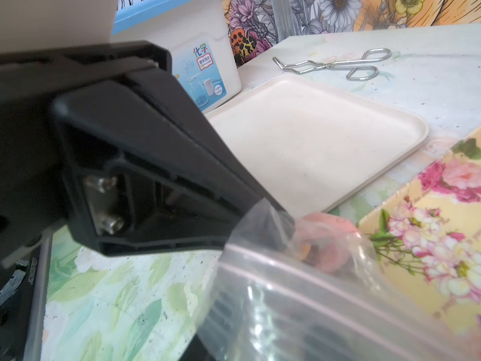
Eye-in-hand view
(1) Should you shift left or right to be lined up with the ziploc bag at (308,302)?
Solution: right
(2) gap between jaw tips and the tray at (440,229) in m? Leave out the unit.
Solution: 0.136
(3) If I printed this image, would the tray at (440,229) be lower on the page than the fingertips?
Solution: no
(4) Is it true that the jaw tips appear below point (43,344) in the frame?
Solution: no
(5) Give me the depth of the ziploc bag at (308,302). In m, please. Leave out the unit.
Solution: 0.058
